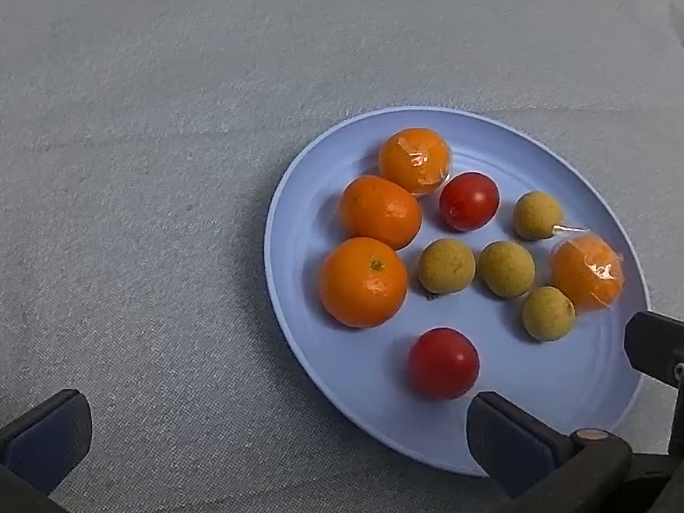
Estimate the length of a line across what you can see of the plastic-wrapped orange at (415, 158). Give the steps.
Real span ~ 3.7 cm
Edges: (385, 141), (447, 176)
Span in pixels = sqrt((447 - 385)**2 + (176 - 141)**2) = 71 px
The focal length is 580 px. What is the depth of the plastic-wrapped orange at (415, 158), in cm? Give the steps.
Distance = focal length * real span / span in pixels = 580 * 3.7 / 71 = 30.2 cm
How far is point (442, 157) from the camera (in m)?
0.289
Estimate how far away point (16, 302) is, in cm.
24.6
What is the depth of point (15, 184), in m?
0.280
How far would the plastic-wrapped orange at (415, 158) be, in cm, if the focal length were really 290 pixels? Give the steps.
Distance = focal length * real span / span in pixels = 290 * 3.7 / 71 = 15.1 cm
